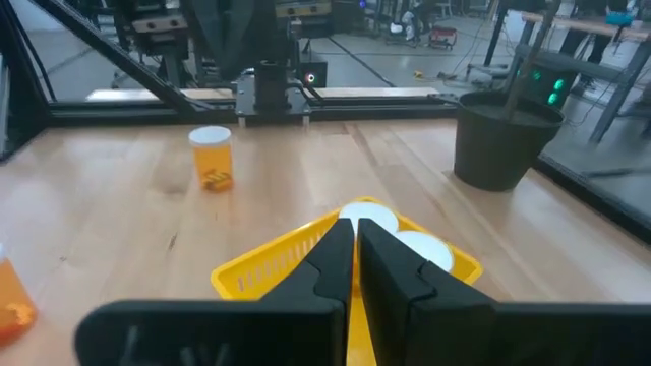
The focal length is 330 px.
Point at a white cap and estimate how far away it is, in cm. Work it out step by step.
Position in the image: (211, 136)
Edges: (188, 136), (230, 136)
Size in the image = 230 − 188 = 42 px
Real size ≈ 4.5 cm
Distance = focal length × real size / size in the image = 330 × 4.5 / 42 = 35.4 cm
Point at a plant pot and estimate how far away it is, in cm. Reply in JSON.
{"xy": [500, 145], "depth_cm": 37.9}
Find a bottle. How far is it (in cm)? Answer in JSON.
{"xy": [16, 305], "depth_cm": 22.7}
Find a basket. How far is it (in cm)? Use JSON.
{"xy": [245, 278], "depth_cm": 22.8}
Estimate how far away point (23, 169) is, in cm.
41.3
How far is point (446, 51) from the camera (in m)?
4.650
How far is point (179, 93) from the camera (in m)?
0.532
